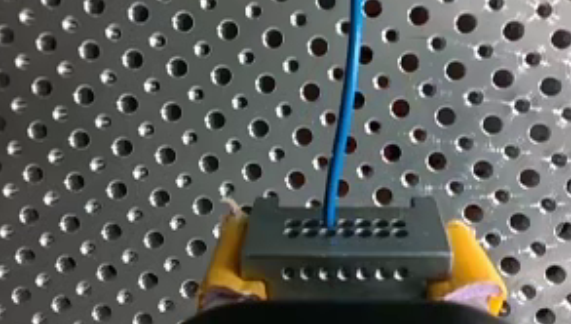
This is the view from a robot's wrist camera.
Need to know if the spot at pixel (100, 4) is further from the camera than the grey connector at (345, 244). yes
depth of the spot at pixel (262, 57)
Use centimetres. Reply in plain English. The spot at pixel (262, 57) has a depth from the camera of 25.9 cm.
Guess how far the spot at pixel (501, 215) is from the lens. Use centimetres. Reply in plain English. The spot at pixel (501, 215) sits 25.2 cm from the camera.
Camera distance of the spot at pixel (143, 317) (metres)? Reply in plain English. Relative to the camera, the spot at pixel (143, 317) sits at a depth of 0.290 m.
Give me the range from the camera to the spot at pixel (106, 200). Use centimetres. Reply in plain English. The distance from the camera to the spot at pixel (106, 200) is 28.0 cm.
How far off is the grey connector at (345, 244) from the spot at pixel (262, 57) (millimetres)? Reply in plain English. A straight line from the spot at pixel (262, 57) to the grey connector at (345, 244) would be 155 mm long.
